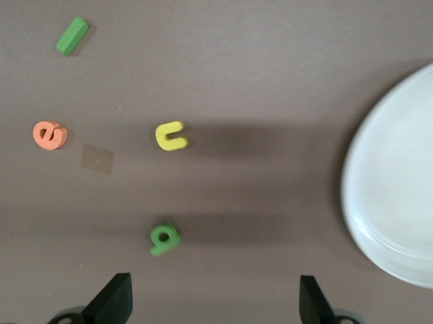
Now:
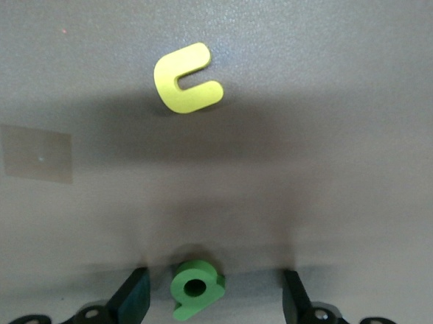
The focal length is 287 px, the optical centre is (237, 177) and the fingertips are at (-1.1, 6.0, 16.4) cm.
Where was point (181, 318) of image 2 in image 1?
[155, 254]
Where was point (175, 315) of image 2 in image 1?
[151, 251]
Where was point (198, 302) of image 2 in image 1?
[164, 246]
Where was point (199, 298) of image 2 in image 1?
[165, 244]
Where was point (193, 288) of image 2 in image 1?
[162, 237]
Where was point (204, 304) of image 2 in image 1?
[168, 248]
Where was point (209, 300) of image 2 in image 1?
[170, 246]
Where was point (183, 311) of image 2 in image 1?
[156, 249]
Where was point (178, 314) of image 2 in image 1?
[153, 251]
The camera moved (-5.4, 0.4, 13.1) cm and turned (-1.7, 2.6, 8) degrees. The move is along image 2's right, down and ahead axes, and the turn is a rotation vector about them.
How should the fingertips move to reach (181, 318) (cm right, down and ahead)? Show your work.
Same point in image 1: (155, 254)
Lens distortion: small
With the camera's turn undone = (155, 254) rotated by (1.7, -2.6, -8) degrees = (153, 258)
Disparity in y = 258 - 318 = -60 px
Pixels from centre = 258 - 177 = 81 px
Depth = (focal length × move down - pixels from centre × move ahead) / disparity = (287 × 0.4 - 81 × 13.1) / (-60) = (114.8 - 1061.1) / (-60) = -946.3 / (-60) = 15.8 cm
Right of the camera = (x - centre x) × depth / focal length = (181 - 237) × 15.8 / 287 = -3.1 cm
Down from the camera = (y - centre y) × depth / focal length = (318 - 177) × 15.8 / 287 = 7.8 cm
From the fingertips = (right, down, depth) - fingertips = (-3.1, 7.8, 15.8) - (-1.1, 6.0, 16.4) = (-2.0, 1.8, -0.6) cm
Would closing now pinch that exact spot? maybe
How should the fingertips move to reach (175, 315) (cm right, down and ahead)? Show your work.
Same point in image 1: (151, 251)
Lens distortion: small
With the camera's turn undone = (151, 251) rotated by (1.7, -2.6, -8) degrees = (148, 255)
Disparity in y = 255 - 315 = -60 px
Pixels from centre = 255 - 177 = 78 px
Depth = (focal length × move down - pixels from centre × move ahead) / disparity = (287 × 0.4 - 78 × 13.1) / (-60) = (114.8 - 1021.8) / (-60) = -907 / (-60) = 15.1 cm
Right of the camera = (x - centre x) × depth / focal length = (175 - 237) × 15.1 / 287 = -3.3 cm
Down from the camera = (y - centre y) × depth / focal length = (315 - 177) × 15.1 / 287 = 7.3 cm
From the fingertips = (right, down, depth) - fingertips = (-3.3, 7.3, 15.1) - (-1.1, 6.0, 16.4) = (-2.2, 1.3, -1.3) cm
Would closing now pinch that exact spot? maybe
